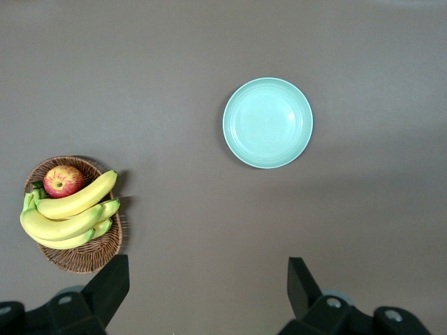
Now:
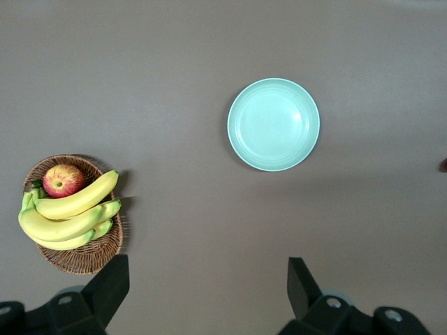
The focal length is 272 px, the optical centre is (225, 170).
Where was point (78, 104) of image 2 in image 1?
[77, 106]
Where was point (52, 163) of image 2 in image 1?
[52, 164]
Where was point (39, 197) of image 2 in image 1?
[40, 197]
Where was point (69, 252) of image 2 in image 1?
[70, 251]
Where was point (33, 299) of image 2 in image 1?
[34, 298]
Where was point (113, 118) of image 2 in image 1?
[111, 120]
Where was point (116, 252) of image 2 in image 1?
[116, 250]
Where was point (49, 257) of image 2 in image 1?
[50, 257]
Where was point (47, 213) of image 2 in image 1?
[47, 213]
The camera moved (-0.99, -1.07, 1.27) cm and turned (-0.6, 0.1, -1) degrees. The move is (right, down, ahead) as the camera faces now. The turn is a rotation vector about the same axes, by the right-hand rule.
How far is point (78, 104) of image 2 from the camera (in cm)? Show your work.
Match in image 1: (77, 106)
Lens distortion: small
Corrected for the turn = (77, 106) rotated by (0.6, -0.1, 1) degrees = (77, 100)
Disparity in y = 100 − 104 = -4 px, too small to triangulate
Depth by eye ≈ 59.9 cm
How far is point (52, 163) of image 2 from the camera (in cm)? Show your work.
Match in image 1: (52, 164)
Lens distortion: small
Corrected for the turn = (52, 164) rotated by (0.6, -0.1, 1) degrees = (51, 158)
Disparity in y = 158 − 163 = -5 px, too small to triangulate
Depth by eye ≈ 59.1 cm
